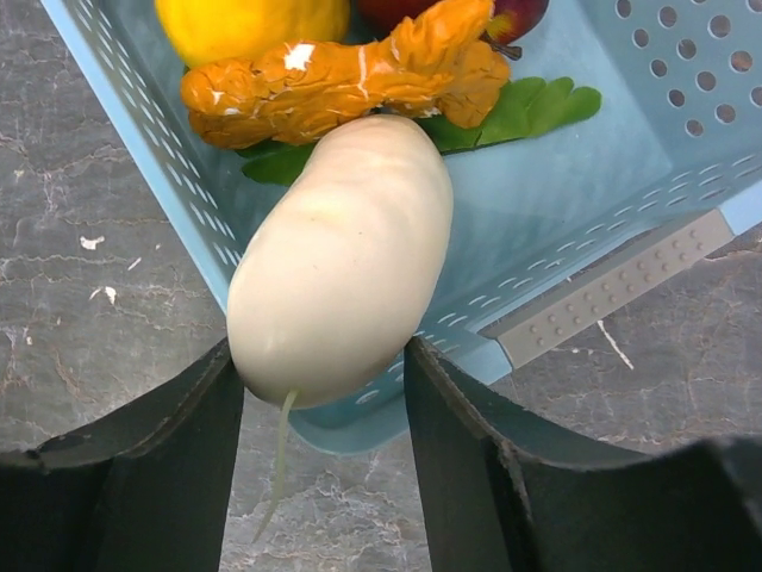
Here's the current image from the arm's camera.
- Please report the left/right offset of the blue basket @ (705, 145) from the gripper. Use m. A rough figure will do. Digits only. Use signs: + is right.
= 0.16
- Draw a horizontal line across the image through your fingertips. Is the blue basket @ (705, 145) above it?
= yes
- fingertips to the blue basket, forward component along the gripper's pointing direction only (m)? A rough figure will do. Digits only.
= 0.10
